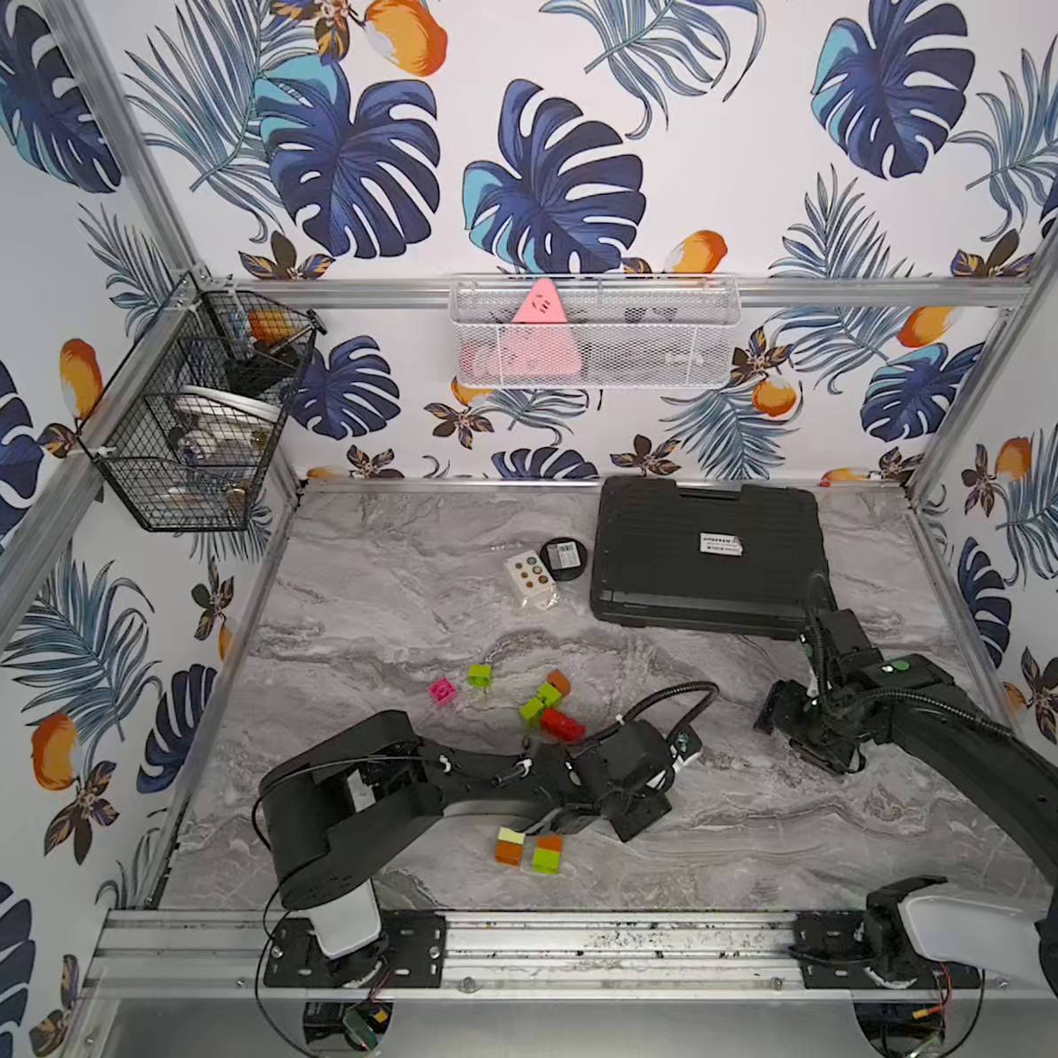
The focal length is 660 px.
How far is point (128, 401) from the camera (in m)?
0.776
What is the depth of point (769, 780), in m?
0.895
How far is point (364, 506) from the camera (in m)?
1.214
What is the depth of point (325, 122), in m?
0.796
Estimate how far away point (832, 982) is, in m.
0.741
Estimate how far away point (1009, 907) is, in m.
0.549
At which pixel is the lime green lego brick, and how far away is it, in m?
(546, 862), 0.808 m
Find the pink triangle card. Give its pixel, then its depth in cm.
(537, 344), 92.5 cm
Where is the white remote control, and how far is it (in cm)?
(530, 581), 105.8 cm
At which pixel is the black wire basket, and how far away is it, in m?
(183, 435), 0.857 m
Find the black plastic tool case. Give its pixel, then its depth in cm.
(659, 554), 105.2 cm
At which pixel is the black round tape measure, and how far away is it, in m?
(564, 557), 1.113 m
